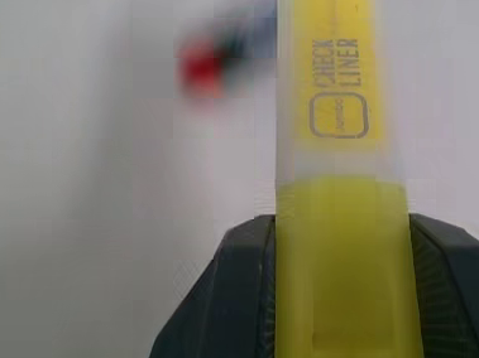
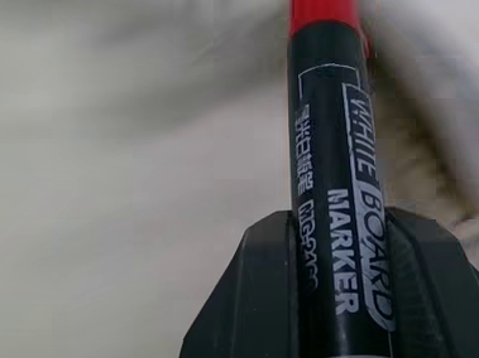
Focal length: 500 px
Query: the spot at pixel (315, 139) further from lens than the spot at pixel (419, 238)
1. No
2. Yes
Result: 2
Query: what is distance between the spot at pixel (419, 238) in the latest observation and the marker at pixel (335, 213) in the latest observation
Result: 15 millimetres
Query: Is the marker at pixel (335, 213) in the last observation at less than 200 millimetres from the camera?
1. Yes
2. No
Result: 1
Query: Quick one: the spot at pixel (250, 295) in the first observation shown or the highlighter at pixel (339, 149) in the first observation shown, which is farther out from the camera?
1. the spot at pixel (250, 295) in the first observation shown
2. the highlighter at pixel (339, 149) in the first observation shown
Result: 2
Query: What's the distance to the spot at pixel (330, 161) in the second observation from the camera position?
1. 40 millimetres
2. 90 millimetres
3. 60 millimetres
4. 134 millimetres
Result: 2
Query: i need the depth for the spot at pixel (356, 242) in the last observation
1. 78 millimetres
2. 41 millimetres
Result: 1
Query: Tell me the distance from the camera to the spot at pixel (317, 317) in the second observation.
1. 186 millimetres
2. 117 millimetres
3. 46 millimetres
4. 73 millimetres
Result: 4
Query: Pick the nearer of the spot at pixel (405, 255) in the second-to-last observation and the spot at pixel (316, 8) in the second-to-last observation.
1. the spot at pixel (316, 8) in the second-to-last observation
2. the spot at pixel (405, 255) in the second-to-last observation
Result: 2
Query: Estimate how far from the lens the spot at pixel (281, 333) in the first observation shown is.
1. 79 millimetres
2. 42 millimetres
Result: 1
